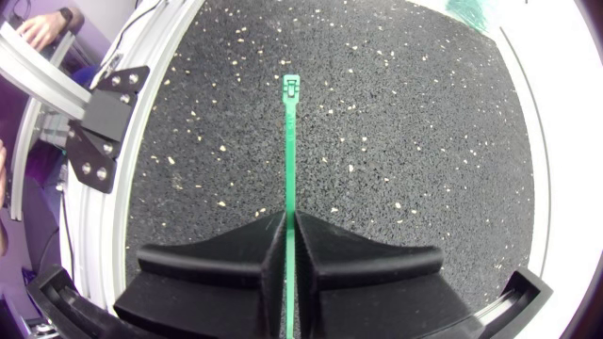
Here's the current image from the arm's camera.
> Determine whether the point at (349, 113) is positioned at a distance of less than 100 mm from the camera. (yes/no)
No.
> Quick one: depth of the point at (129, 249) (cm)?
Maybe 17.6 cm.
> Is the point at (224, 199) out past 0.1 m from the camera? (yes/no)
Yes.
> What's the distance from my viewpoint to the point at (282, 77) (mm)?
Approximately 220 mm.
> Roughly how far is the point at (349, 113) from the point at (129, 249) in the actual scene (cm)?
28.7 cm or so.
